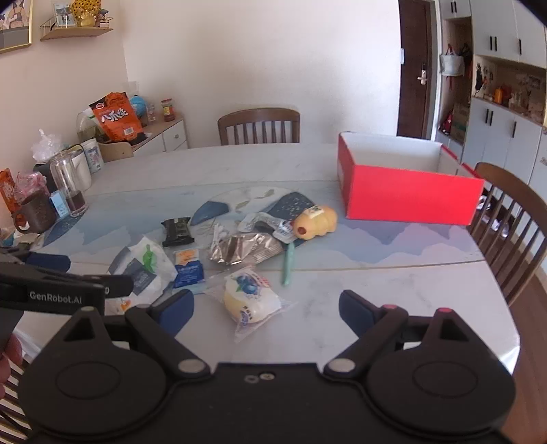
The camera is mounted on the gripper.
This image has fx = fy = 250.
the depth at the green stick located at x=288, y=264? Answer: Along the camera's viewing axis, the green stick located at x=288, y=264 is 14.0 inches out.
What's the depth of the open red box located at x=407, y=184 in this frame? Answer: The open red box located at x=407, y=184 is at a depth of 15.0 inches.
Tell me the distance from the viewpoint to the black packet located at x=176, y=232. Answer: In camera coordinates, the black packet located at x=176, y=232 has a depth of 16.1 inches.
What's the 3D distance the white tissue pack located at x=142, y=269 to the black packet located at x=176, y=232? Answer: As the crow flies, the white tissue pack located at x=142, y=269 to the black packet located at x=176, y=232 is 4.5 inches.
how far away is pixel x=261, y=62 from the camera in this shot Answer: Measured from the camera, pixel x=261, y=62 is 45.3 inches away.
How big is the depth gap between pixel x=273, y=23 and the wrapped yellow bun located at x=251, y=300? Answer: The additional distance from the camera to pixel x=273, y=23, beyond the wrapped yellow bun located at x=251, y=300, is 28.8 inches.
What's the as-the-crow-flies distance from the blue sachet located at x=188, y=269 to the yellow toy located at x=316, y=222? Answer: The blue sachet located at x=188, y=269 and the yellow toy located at x=316, y=222 sit about 7.9 inches from each other.
